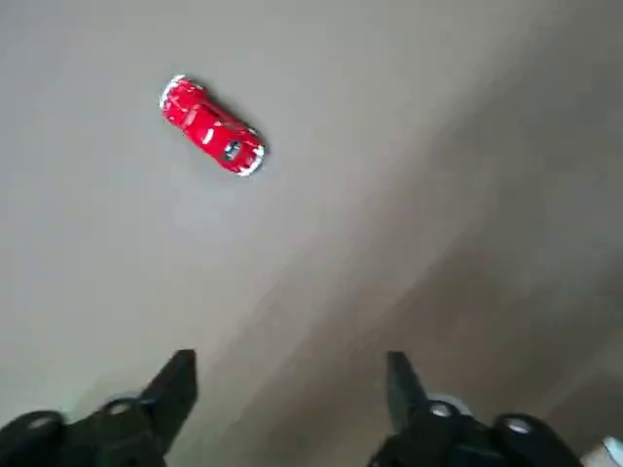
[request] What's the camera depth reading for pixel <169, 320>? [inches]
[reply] 18.2 inches
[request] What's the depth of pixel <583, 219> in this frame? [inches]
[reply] 14.5 inches
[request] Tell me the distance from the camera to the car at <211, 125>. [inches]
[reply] 14.4 inches
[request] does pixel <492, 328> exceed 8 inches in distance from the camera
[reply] yes
